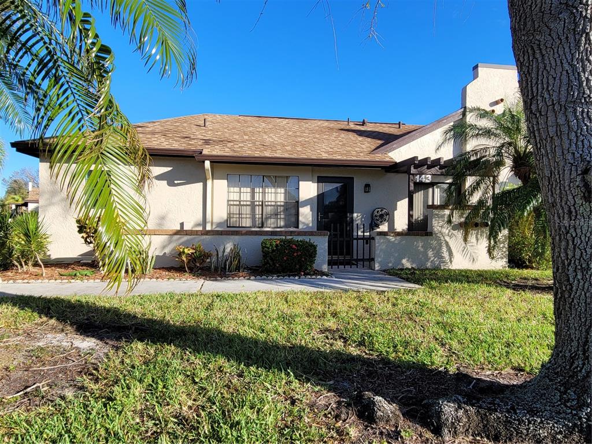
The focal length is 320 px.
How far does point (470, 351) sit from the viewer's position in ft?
12.0

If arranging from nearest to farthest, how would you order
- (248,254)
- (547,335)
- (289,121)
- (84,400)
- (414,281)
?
(84,400)
(547,335)
(414,281)
(248,254)
(289,121)

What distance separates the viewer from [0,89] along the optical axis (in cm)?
482

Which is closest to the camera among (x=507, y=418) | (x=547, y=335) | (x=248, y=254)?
(x=507, y=418)

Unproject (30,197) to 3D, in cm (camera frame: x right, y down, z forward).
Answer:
(-2587, -240, 3167)

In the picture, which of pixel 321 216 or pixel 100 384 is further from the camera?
pixel 321 216

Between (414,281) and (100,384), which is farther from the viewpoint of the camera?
(414,281)

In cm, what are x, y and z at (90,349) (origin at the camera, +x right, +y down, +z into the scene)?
(-232, 144, 366)

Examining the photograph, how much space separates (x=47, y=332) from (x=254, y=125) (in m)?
10.5

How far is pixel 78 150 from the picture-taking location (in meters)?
2.69

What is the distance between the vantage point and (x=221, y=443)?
2.18 metres

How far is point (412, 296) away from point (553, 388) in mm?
3719

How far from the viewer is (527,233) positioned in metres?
9.89

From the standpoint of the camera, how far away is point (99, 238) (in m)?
2.75

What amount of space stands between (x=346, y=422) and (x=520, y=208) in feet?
23.5

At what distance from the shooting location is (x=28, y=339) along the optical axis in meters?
3.91

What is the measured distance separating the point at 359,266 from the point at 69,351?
7.89 metres

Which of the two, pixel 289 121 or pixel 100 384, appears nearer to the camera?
pixel 100 384

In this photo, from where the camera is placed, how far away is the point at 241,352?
352cm

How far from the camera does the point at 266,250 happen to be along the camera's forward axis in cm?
844

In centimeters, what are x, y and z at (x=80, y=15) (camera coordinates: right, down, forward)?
(-181, -173, 272)

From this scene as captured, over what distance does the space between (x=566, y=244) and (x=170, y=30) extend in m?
4.15

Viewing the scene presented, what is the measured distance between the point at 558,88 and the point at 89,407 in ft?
13.9
